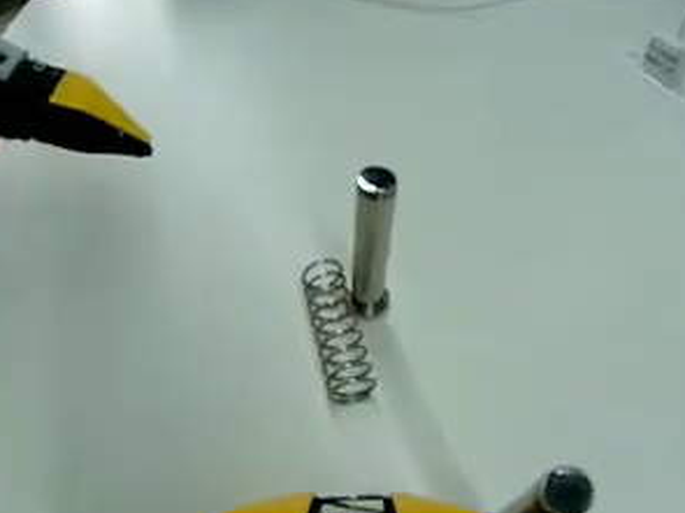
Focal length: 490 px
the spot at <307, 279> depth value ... 18.7 cm.
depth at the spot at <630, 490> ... 12.8 cm.
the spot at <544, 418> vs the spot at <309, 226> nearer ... The spot at <544, 418>.
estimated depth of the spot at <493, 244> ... 20.2 cm.
